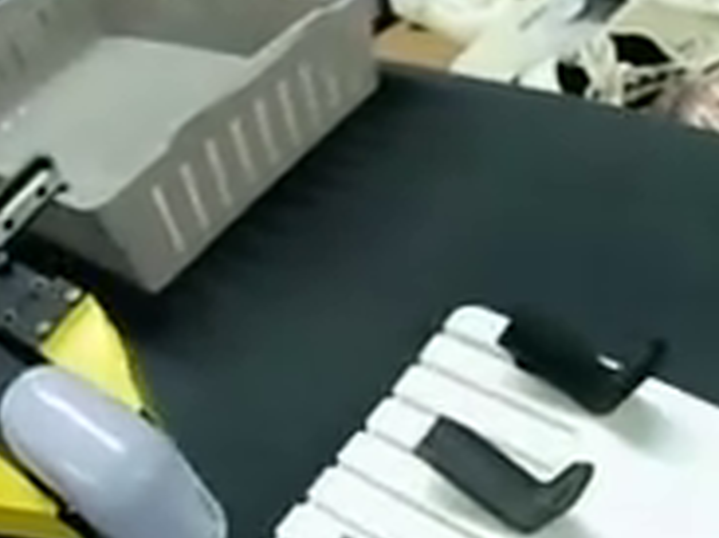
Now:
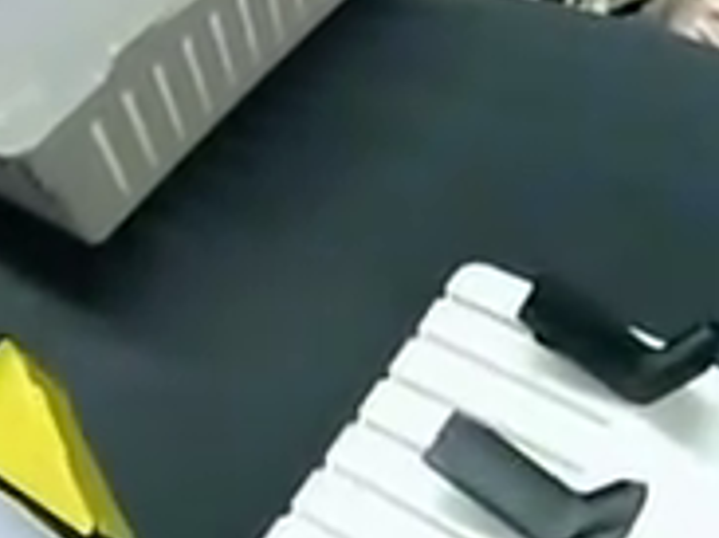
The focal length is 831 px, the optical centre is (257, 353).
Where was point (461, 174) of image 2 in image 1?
[464, 236]
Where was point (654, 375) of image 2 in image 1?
[611, 390]
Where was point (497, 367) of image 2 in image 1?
[480, 386]
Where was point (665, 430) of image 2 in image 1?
[623, 437]
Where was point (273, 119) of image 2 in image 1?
[307, 192]
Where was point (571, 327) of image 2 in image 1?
[546, 356]
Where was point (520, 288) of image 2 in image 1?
[501, 323]
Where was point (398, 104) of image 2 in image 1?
[414, 179]
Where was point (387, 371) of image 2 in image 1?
[391, 391]
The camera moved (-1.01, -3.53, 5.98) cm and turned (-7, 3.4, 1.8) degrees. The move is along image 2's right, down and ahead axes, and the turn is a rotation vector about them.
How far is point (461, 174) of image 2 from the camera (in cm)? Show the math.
Match in image 1: (464, 236)
Lens distortion: too large to triangulate
Depth ~ 34.8 cm
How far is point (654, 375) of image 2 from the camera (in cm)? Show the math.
Match in image 1: (611, 390)
Lens distortion: too large to triangulate
Depth ~ 24.1 cm
